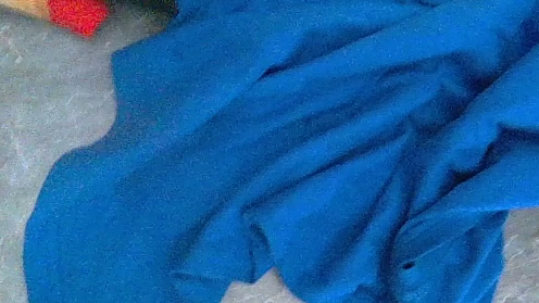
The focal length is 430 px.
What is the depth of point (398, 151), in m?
0.31
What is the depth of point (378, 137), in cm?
31.2
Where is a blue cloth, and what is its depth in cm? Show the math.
Position in the image: (345, 149)
Edge pixels: (145, 40), (503, 235)
Size in pixels = sqrt((503 - 145)**2 + (235 - 40)**2) = 408 px
Physical size ~ 28.3 cm
Depth = focal length * physical size / size in pixels = 430 * 28.3 / 408 = 29.8 cm
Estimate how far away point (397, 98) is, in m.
0.30
